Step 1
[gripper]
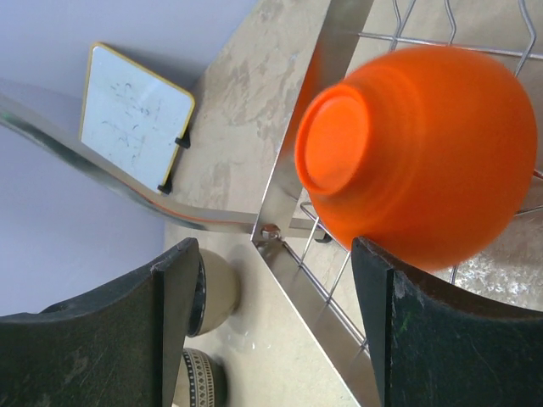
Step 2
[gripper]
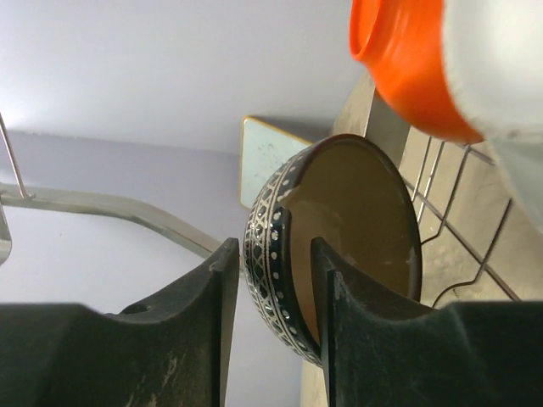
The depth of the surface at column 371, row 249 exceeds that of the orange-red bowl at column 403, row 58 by 0.069m.
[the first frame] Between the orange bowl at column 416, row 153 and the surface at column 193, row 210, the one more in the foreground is the orange bowl at column 416, row 153.
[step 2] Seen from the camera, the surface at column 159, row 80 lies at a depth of 0.654m.
